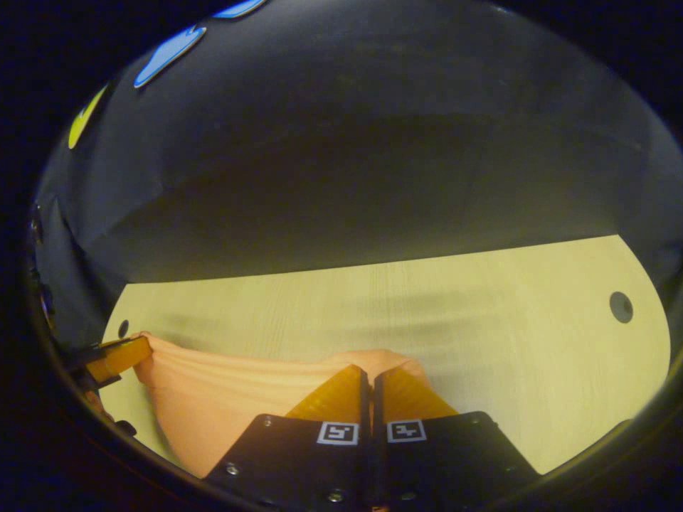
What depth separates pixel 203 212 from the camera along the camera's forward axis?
260 millimetres

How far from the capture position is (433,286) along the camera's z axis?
0.869 feet

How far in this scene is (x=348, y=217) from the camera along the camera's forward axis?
0.256 metres

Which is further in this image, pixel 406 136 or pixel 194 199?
pixel 194 199

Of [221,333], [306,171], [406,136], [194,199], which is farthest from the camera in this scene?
[221,333]

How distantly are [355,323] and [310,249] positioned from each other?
0.126m

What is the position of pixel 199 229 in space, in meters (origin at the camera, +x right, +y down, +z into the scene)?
(-0.210, -0.045, 0.288)

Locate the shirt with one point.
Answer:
(225, 405)

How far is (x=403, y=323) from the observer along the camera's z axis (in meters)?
0.240

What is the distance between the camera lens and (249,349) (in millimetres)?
261

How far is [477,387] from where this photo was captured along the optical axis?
0.158 meters

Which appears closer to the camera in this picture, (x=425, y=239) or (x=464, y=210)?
(x=464, y=210)

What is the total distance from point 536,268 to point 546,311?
0.257 ft

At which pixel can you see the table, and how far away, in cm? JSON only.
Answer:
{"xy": [482, 333], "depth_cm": 19.9}

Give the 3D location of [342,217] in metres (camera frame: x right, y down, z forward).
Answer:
(0.001, -0.049, 0.258)

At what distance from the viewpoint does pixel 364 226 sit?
266 millimetres

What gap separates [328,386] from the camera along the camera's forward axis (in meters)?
0.105

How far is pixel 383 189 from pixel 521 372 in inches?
10.34

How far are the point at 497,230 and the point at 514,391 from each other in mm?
223
